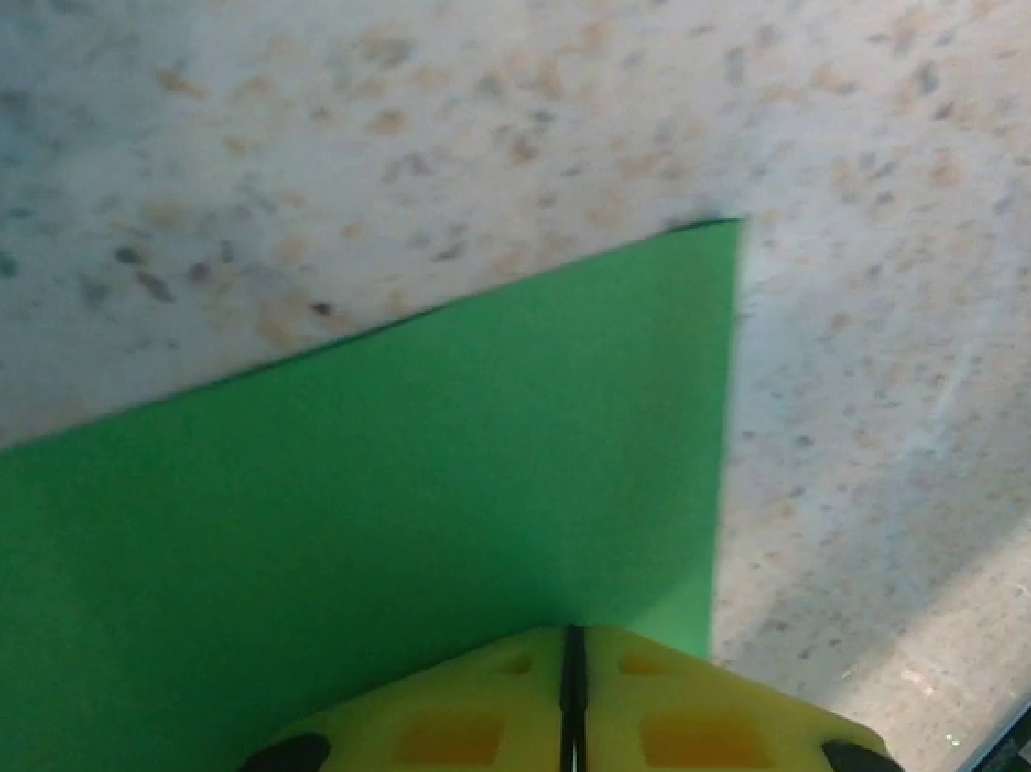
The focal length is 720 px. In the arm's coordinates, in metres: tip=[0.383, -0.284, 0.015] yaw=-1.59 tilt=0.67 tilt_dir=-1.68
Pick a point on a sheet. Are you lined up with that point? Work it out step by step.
Sheet: at (347, 509)
Spot straight below the gripper: (566, 653)
Error right in the picture ≈ -0.025 m
Error up in the picture ≈ 0.037 m
Picture right, in the arm's axes = (cos(yaw), sin(yaw)) = (cos(-1.59), sin(-1.59)) = (-0.019, -1.000)
Picture up, in the arm's axes = (-sin(yaw), cos(yaw)) = (1.000, -0.019)
Move = error right × picture right + error up × picture up = -0.025 × (-0.019, -1.000) + 0.037 × (1.000, -0.019) = (0.037, 0.024) m
Target = tip + move = (0.383, -0.284) + (0.037, 0.024) = (0.420, -0.260) m
Distance to move = √(0.037² + 0.024²) = 0.044 m
Lined up (within 0.02 m)? 0.044 ≥ 0.02, so no
